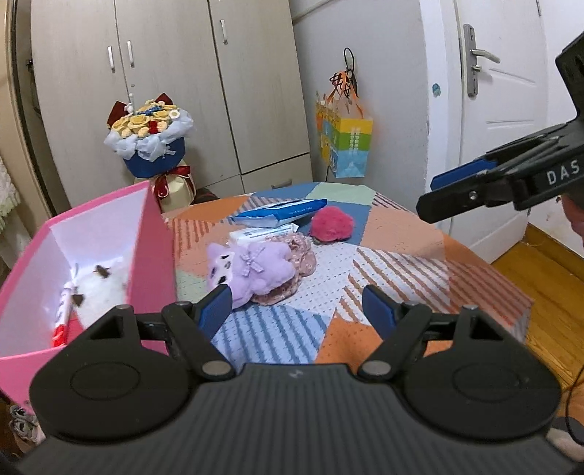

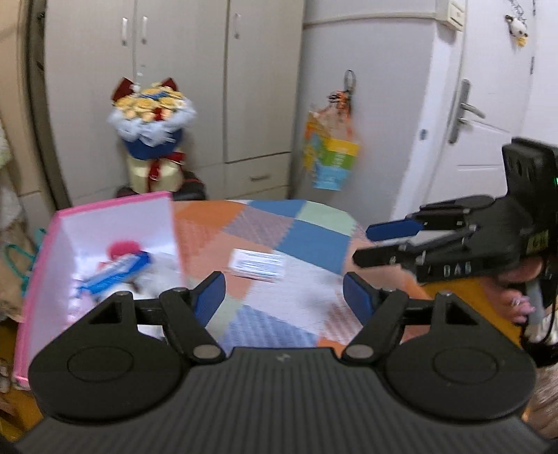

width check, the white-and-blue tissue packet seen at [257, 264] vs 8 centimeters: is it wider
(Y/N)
N
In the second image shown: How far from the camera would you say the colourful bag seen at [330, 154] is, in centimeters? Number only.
81.6
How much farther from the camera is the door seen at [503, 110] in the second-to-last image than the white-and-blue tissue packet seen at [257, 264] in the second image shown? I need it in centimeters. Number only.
28.9
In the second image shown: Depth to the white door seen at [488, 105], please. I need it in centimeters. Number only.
68.5
